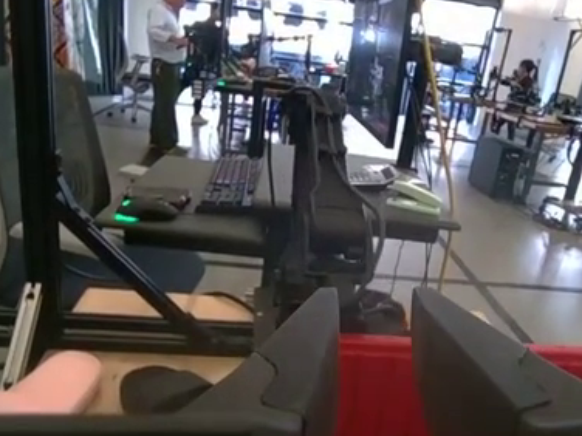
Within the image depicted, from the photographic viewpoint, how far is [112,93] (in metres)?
5.44

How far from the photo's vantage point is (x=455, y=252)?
3.60m

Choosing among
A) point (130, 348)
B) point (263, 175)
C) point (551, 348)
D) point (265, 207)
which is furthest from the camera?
point (263, 175)

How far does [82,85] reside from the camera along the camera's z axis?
1.74 m

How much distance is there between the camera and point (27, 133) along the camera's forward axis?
2.128 feet

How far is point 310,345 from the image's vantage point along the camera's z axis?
0.08 metres

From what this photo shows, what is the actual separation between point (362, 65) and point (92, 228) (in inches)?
29.57

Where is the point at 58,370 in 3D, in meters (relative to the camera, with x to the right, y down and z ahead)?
(-0.293, 0.193, 0.660)

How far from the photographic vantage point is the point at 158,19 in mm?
4687

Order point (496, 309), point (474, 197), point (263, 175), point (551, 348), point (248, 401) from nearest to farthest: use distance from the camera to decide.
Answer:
point (248, 401) → point (551, 348) → point (263, 175) → point (496, 309) → point (474, 197)

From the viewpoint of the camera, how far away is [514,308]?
283.8 centimetres

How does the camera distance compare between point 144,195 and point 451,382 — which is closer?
point 451,382

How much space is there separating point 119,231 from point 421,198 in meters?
0.67

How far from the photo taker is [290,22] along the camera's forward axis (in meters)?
5.07

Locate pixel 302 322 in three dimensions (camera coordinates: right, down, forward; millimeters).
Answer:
(2, 18, 87)

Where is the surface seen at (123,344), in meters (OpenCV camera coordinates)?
(-0.250, 0.190, 0.777)

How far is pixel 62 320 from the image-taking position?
2.572 feet

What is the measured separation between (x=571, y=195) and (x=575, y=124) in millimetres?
685

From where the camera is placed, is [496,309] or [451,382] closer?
[451,382]

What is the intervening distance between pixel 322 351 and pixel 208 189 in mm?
1214

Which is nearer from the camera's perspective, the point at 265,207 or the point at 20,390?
the point at 20,390

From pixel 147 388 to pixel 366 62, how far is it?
843 mm

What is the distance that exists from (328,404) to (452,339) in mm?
22
